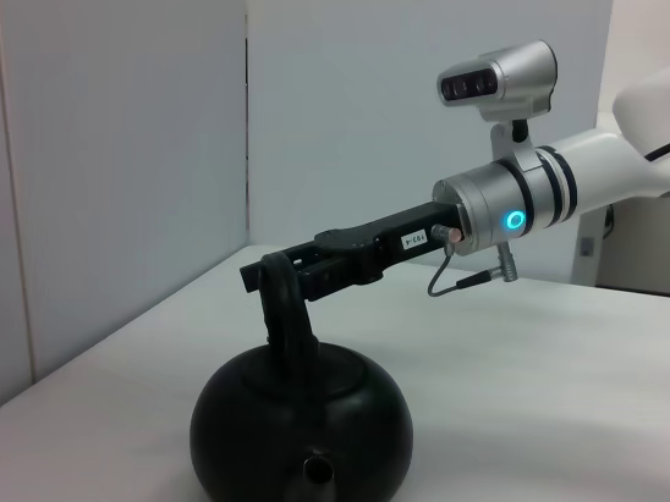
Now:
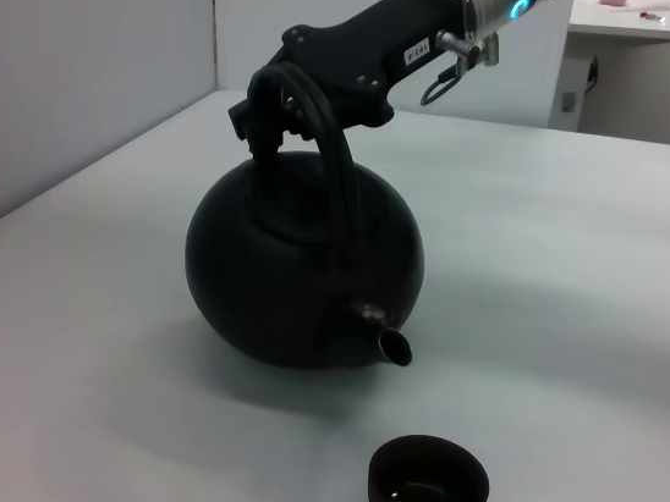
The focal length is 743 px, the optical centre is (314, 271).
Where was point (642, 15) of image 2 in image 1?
hidden
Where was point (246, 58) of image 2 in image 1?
[276, 216]
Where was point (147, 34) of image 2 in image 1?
[185, 200]
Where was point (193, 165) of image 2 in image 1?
[225, 322]
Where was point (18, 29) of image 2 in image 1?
[69, 203]
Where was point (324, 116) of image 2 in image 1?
moved
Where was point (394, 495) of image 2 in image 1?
out of view
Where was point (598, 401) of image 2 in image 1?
out of view
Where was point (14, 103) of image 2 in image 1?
[60, 270]
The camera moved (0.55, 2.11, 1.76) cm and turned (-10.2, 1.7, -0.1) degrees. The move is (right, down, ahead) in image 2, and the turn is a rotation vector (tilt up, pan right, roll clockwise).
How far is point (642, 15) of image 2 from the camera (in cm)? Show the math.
In image 1: hidden, so can't triangulate
Estimated depth ≈ 170.5 cm
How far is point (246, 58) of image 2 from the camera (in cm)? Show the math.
In image 1: (276, 216)
Lens distortion: small
With the camera's turn undone = (276, 216) rotated by (10.2, -1.7, 0.1) degrees = (253, 79)
Parallax in y = 79 - 58 = 21 px
Pixels from centre = 79 - 271 = -192 px
Depth = (focal length * move down - pixels from centre * move ahead) / parallax = (743 * 2.11 - (-192) * 1.76) / 21 = (1567.73 - (-337.92)) / 21 = 1905.65 / 21 = 90.7 cm
